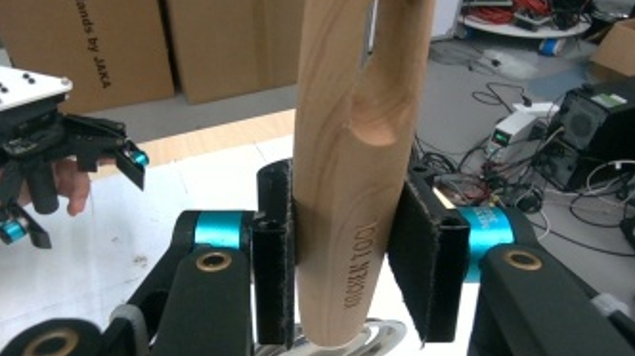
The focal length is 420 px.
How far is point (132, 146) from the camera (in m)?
0.398
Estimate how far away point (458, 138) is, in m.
1.850
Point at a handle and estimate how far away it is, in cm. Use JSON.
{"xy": [362, 144], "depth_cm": 7.6}
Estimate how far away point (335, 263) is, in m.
0.094
